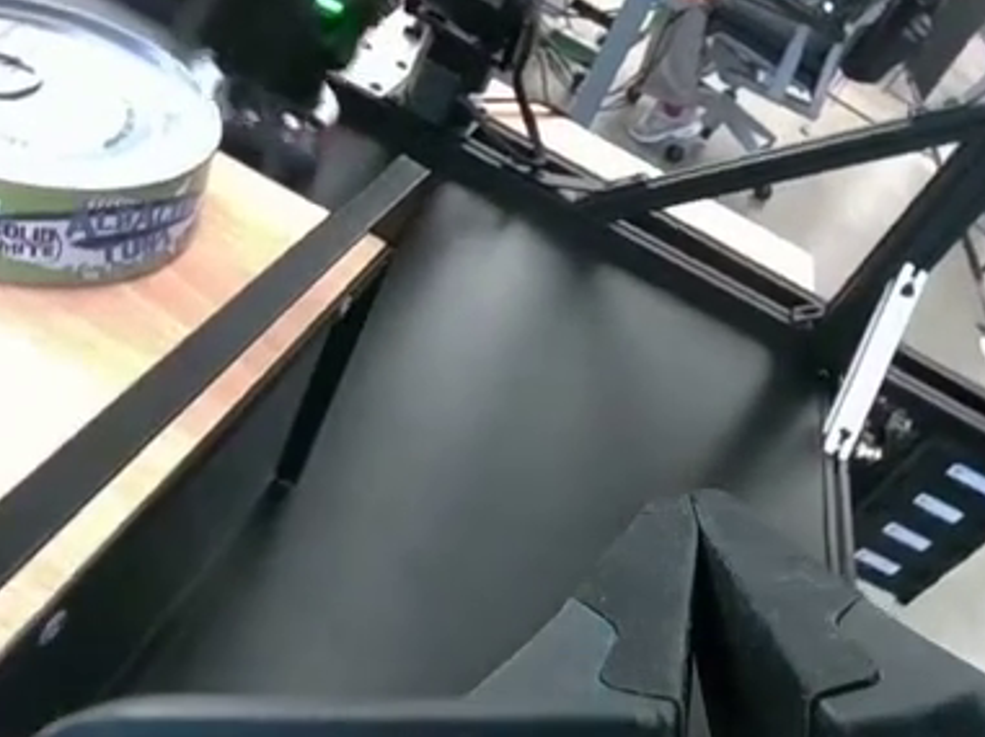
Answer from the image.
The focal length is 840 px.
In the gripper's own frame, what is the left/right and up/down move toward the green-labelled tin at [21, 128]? Left by 0.16 m; up by 0.05 m.
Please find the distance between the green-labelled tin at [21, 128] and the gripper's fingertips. 0.20 m.
